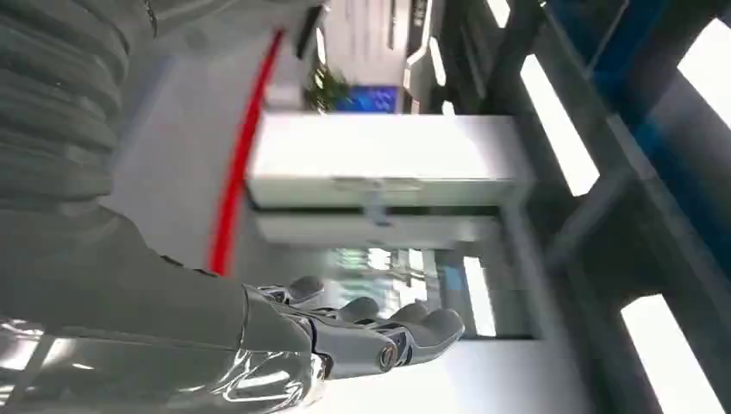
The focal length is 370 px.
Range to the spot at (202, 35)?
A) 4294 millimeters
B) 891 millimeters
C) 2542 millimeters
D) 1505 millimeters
D
